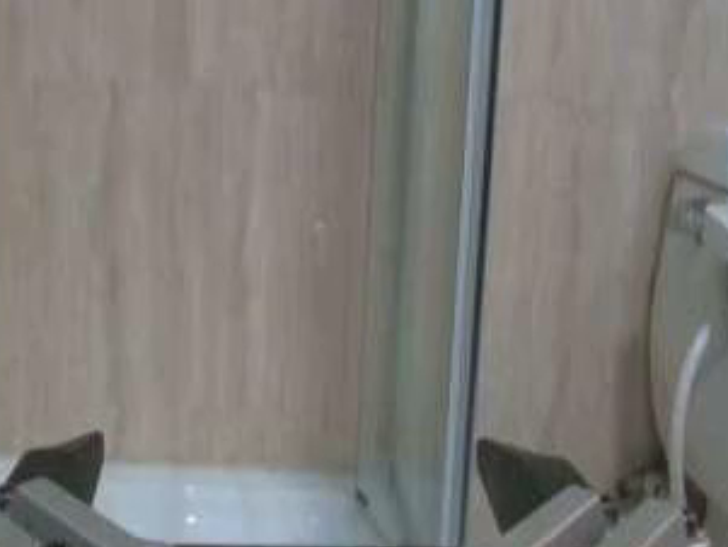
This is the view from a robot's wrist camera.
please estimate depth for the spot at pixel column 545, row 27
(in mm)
1185 millimeters

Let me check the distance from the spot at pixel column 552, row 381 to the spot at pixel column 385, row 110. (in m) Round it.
0.41 meters

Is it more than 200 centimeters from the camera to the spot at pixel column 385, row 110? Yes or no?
no

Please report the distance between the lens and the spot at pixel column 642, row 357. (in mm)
1281 millimeters

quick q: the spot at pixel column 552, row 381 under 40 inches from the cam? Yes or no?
no

